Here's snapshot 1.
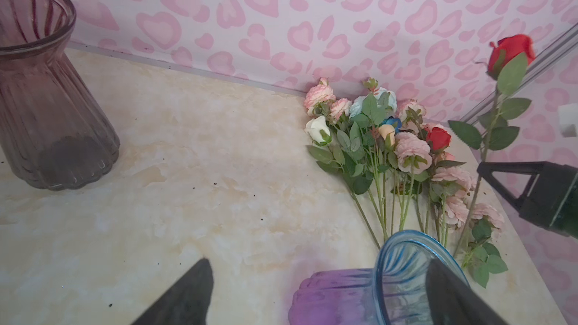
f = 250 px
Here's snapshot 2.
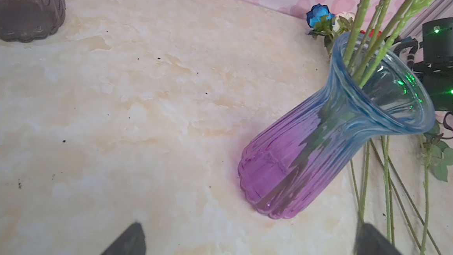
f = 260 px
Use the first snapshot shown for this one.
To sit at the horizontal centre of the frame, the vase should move right.
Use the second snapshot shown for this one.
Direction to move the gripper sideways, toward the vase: right.
